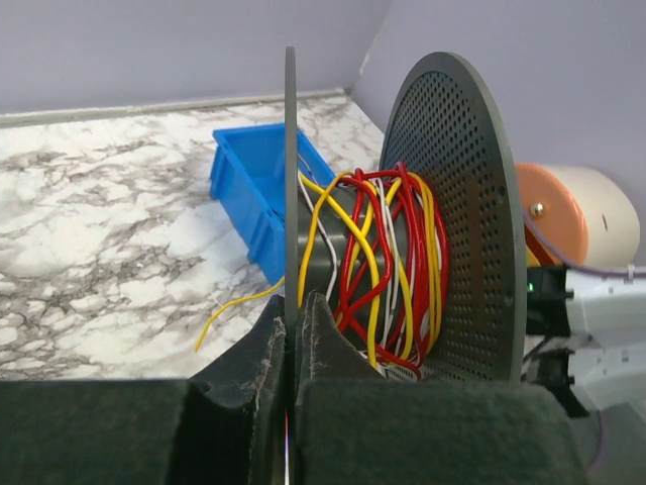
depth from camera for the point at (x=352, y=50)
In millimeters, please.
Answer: 1027 mm
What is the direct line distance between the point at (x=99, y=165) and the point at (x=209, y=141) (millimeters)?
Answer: 198 mm
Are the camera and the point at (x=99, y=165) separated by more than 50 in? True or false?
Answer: false
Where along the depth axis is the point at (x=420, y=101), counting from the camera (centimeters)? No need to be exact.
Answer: 20 cm
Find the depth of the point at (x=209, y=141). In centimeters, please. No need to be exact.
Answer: 80 cm
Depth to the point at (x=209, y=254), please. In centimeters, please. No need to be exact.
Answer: 65 cm
